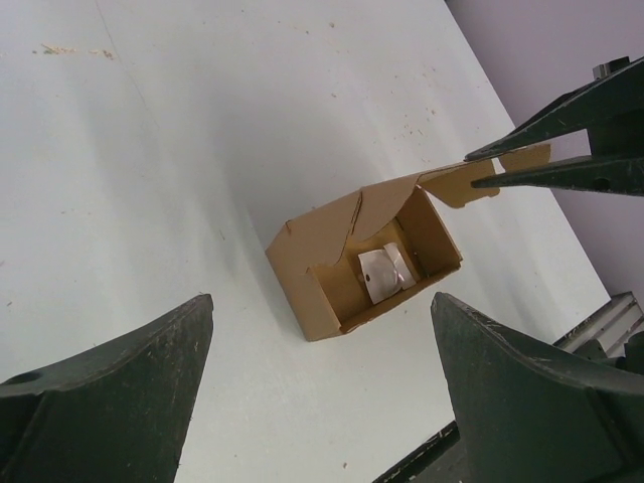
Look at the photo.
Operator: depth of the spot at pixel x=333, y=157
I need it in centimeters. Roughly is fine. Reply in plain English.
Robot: Along the camera's viewing axis, the spot at pixel x=333, y=157 is 44 centimeters out.
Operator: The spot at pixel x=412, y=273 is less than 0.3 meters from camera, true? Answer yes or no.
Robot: No.
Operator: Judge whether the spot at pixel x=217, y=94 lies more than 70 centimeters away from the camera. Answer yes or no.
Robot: No.
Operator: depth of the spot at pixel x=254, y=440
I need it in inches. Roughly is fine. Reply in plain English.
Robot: The spot at pixel x=254, y=440 is at a depth of 11 inches.
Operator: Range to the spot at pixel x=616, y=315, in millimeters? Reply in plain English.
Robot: The depth of the spot at pixel x=616, y=315 is 624 millimeters.
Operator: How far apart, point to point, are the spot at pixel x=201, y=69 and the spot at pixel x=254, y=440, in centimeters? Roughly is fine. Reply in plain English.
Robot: The real-world distance between the spot at pixel x=201, y=69 and the spot at pixel x=254, y=440 is approximately 35 centimeters.
